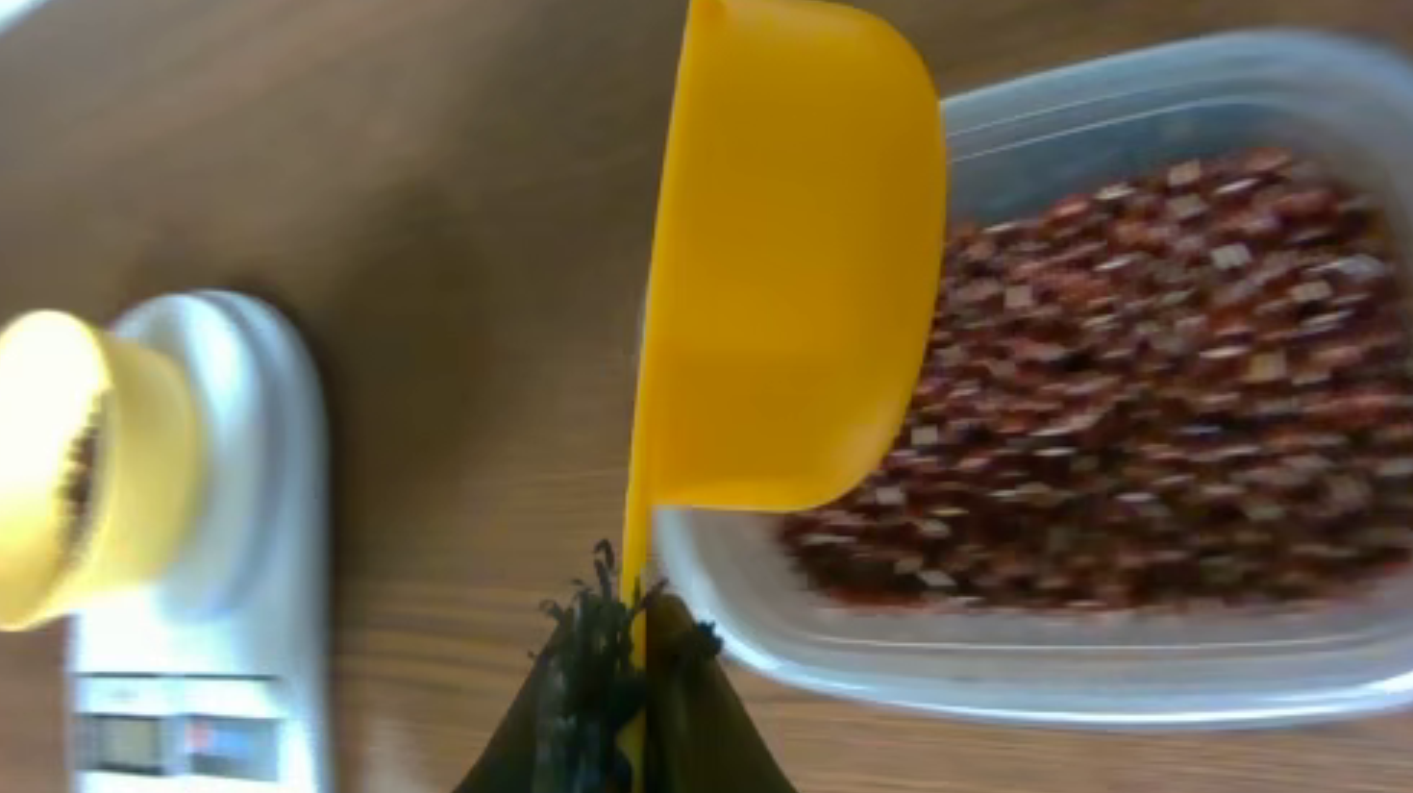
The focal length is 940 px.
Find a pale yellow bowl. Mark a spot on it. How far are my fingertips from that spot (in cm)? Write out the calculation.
Where the fingertips would meet: pixel (636, 639), depth ≈ 9.5 cm
Pale yellow bowl: pixel (59, 370), depth ≈ 39.4 cm
Ahead = object depth − fingertip depth = 39.4 − 9.5 = 29.9 cm
Right of the fingertips ≈ -24.5 cm
Down from the fingertips ≈ -0.3 cm
Total distance = √(ahead² + right² + down²) = √(29.9² + (-24.5)² + (-0.3)²) = 38.7 cm
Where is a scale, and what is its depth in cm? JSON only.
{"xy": [194, 670], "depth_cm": 37.6}
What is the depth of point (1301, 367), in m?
0.179
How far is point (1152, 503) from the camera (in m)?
0.190
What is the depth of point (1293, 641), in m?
0.160
